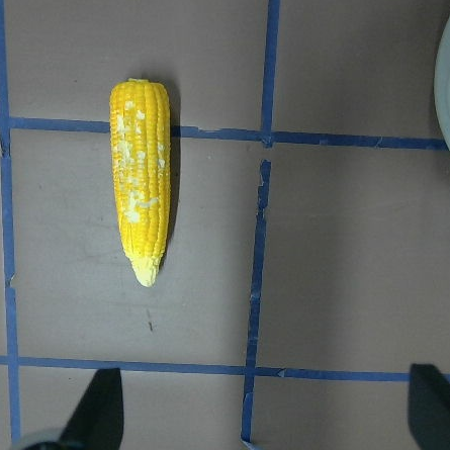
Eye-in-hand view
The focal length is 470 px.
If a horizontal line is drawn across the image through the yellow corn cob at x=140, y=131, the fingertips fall below it.
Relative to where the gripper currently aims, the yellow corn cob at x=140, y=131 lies 8.3 centimetres to the left and 9.4 centimetres up.
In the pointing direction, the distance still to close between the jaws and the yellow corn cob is 23.0 centimetres.
